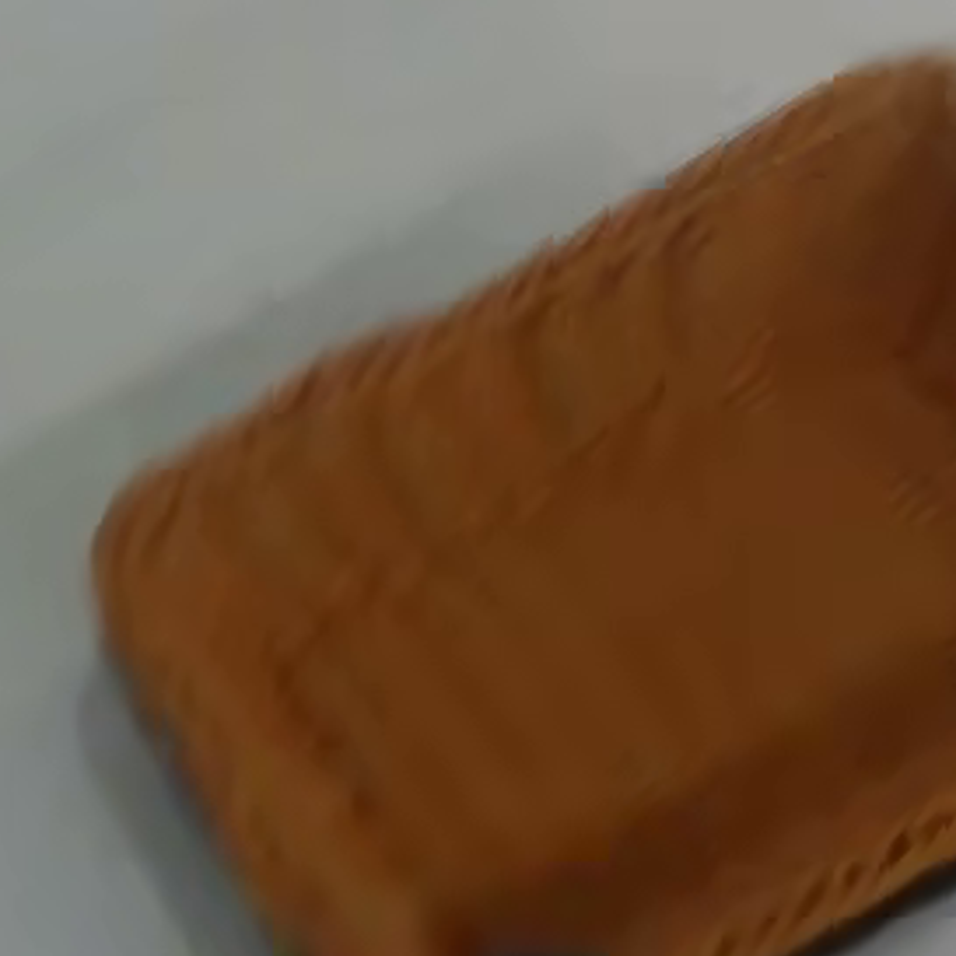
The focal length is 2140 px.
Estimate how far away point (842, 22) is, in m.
0.822
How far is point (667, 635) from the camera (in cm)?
68.9
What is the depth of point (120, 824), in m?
0.691
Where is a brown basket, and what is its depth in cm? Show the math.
Location: (688, 586)
Edge pixels: (548, 246), (913, 880)
Apparent size = sqrt((913 - 548)^2 + (880 - 246)^2) = 732 px
Actual size ≈ 22.0 cm
Depth = focal length * actual size / apparent size = 2140 * 22.0 / 732 = 64.3 cm
